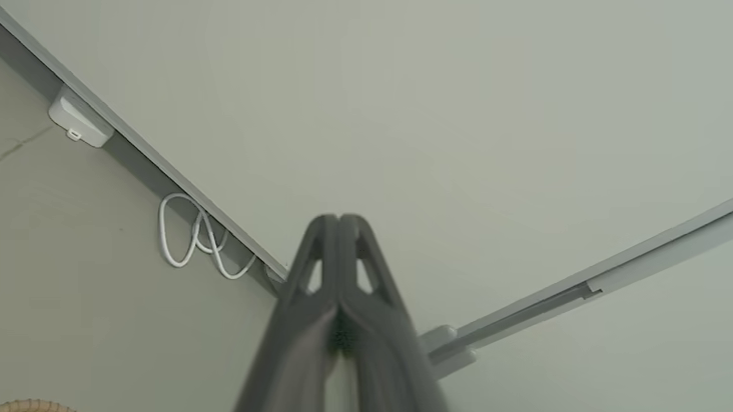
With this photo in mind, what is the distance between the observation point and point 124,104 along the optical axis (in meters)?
0.724

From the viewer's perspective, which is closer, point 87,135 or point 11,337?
point 11,337

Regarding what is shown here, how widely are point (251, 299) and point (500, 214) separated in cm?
47.0

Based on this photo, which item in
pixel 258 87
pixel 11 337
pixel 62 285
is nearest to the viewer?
pixel 11 337

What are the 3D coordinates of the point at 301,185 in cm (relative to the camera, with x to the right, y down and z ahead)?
(-10.5, -3.4, 79.3)

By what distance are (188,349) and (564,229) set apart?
0.629 m

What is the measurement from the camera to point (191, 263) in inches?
32.10

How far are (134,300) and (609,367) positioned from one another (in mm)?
906

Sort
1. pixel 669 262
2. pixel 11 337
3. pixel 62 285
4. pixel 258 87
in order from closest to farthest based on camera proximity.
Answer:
1. pixel 11 337
2. pixel 62 285
3. pixel 258 87
4. pixel 669 262

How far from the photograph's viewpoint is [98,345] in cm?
60.5

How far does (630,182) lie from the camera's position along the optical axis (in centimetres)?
77.1

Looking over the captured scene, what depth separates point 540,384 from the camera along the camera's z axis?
1.044 metres

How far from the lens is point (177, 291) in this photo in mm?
761

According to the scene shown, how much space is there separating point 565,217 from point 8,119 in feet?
2.816

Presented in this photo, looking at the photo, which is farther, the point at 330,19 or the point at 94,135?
the point at 94,135

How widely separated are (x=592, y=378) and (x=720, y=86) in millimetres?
630

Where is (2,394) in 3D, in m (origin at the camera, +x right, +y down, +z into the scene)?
(-0.378, 0.197, 0.488)

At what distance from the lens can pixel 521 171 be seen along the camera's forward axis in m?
0.766

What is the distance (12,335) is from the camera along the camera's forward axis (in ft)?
1.727

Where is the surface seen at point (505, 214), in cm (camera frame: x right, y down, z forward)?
(22.9, 1.3, 81.1)

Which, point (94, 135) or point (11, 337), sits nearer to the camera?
point (11, 337)

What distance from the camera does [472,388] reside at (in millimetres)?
1063

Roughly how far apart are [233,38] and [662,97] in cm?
61.0
